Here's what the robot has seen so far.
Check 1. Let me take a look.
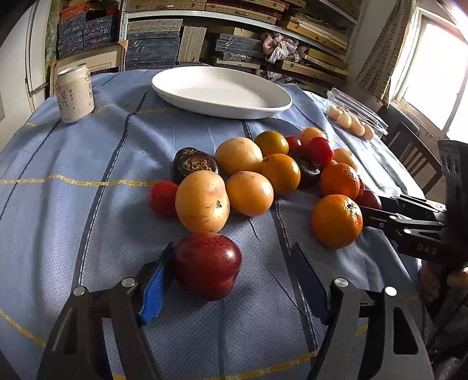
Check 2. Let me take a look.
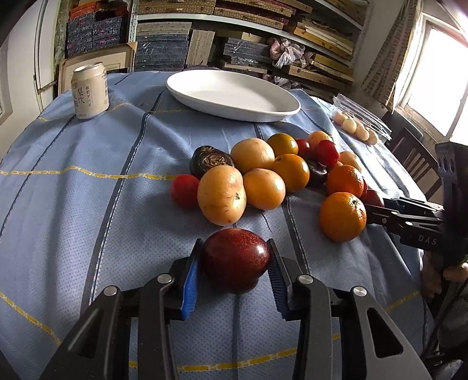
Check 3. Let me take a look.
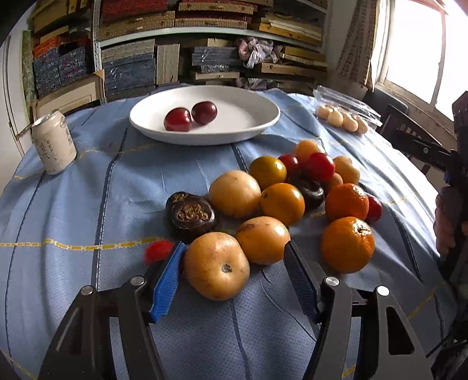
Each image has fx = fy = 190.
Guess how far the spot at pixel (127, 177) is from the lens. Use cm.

It's roughly 19.6 cm from the lens.

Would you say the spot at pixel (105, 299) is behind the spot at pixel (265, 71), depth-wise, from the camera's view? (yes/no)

no

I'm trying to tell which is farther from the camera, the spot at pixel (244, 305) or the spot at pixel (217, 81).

The spot at pixel (217, 81), it's more distant.

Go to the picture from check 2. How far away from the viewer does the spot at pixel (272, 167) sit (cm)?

It's 18.1 cm away.

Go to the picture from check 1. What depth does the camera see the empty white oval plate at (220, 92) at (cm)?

The empty white oval plate at (220, 92) sits about 33.8 cm away.

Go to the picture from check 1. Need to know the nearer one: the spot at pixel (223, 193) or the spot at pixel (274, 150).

It looks like the spot at pixel (223, 193) is nearer.

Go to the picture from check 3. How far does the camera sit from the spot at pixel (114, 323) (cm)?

Maybe 8.8 cm.

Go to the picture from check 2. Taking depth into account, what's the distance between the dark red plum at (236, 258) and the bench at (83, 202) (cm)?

It's about 14.7 cm.

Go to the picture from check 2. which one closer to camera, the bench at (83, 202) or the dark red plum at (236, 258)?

I'd say the dark red plum.

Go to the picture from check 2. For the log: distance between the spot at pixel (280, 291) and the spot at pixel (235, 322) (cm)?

Approximately 4.8 cm.

